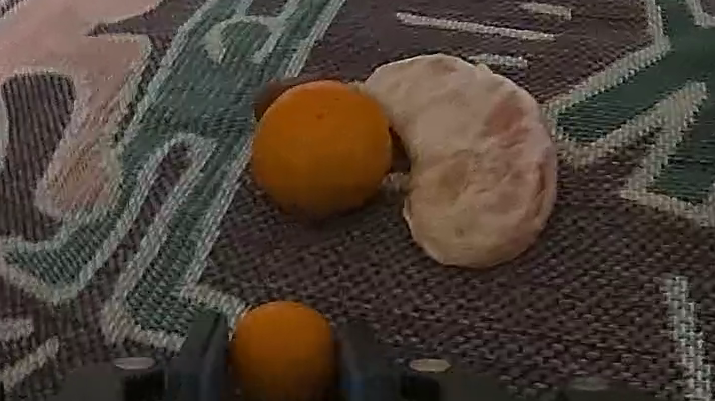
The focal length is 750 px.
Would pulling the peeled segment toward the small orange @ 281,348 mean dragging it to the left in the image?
yes
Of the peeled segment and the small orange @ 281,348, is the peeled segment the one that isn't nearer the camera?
yes
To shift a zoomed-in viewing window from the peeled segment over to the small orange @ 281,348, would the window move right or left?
left
